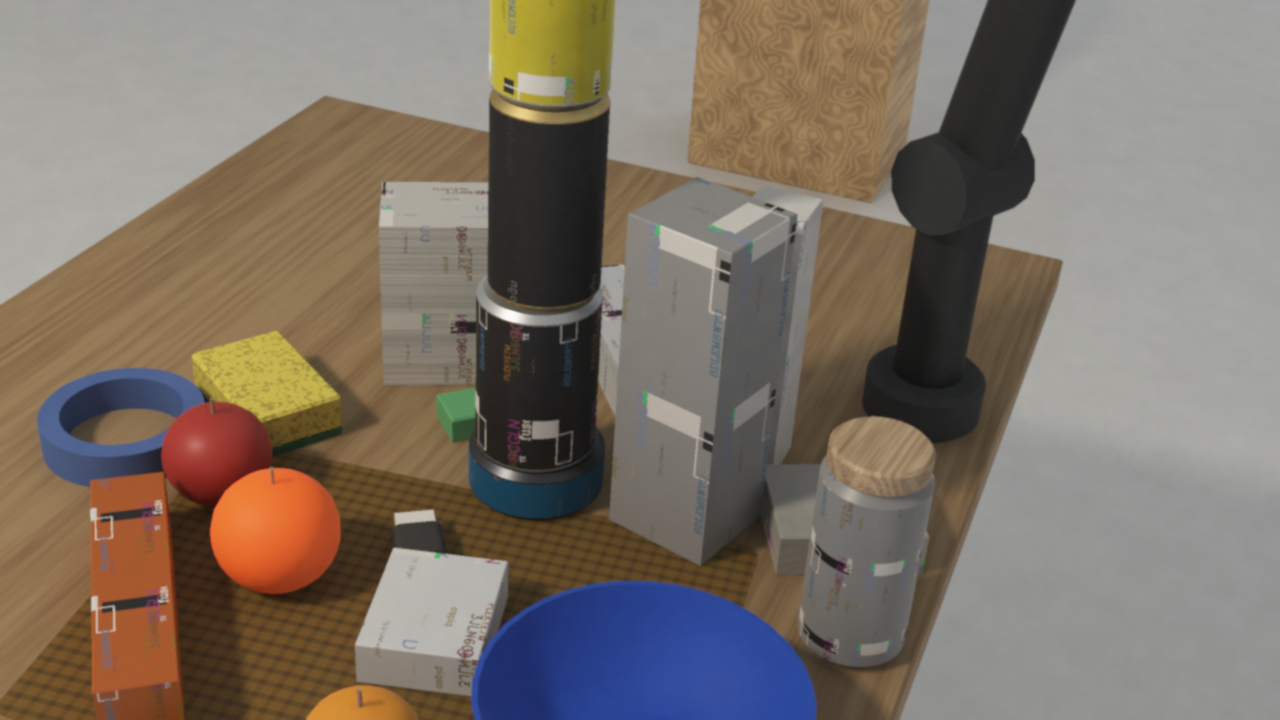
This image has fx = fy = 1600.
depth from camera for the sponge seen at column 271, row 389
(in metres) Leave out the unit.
1.030
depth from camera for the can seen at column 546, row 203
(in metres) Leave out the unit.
0.869
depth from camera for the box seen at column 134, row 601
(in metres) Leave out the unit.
0.839
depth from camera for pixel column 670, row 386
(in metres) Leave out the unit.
0.907
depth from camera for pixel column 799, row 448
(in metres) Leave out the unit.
1.064
